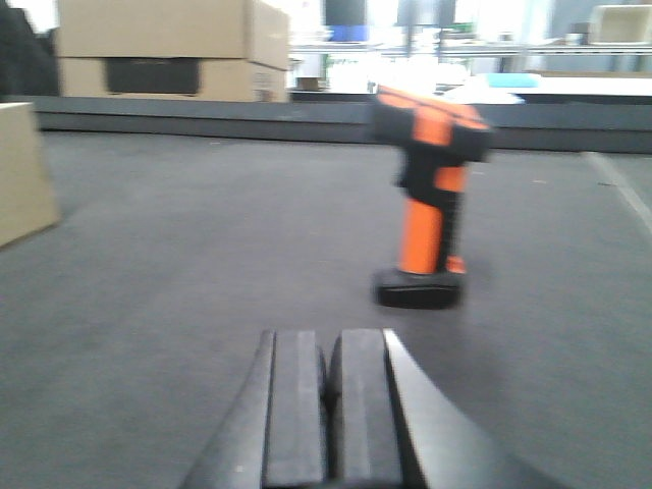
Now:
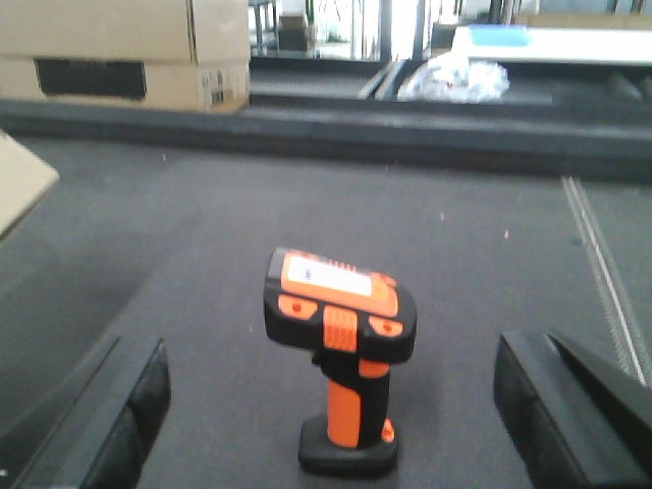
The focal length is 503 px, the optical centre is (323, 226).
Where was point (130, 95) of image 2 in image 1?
[186, 91]
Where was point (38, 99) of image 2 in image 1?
[105, 96]
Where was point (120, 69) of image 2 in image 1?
[179, 66]
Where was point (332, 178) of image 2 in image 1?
[372, 153]
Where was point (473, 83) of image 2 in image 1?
hidden
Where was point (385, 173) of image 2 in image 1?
hidden
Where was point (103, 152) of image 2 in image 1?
[159, 139]
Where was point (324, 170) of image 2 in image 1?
[363, 149]
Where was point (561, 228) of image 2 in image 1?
[589, 178]
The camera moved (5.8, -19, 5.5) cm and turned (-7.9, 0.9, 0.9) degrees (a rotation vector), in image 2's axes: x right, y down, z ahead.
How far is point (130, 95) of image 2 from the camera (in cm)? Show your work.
Match in image 1: (186, 91)
Lens distortion: small
Without the rotation = (186, 91) rotated by (7.9, -0.9, -0.9) degrees = (168, 15)
Shift in y = 15 - 95 = -80 px
Pixels from centre = 15 - 226 = -211 px
Depth = (focal length × move down - pixels from centre × move ahead) / shift = (503 × (-19) - (-211) × 5.5) / (-80) = (-9557 - (-1160.5)) / (-80) = -8396.5 / (-80) = 105.0 cm
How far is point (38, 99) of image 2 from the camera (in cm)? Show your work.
Match in image 1: (105, 96)
Lens distortion: small
Without the rotation = (105, 96) rotated by (7.9, -0.9, -0.9) degrees = (82, 21)
Shift in y = 21 - 99 = -78 px
Pixels from centre = 21 - 226 = -205 px
Depth = (focal length × move down - pixels from centre × move ahead) / shift = (503 × (-19) - (-205) × 5.5) / (-78) = (-9557 - (-1127.5)) / (-78) = -8429.5 / (-78) = 108.1 cm
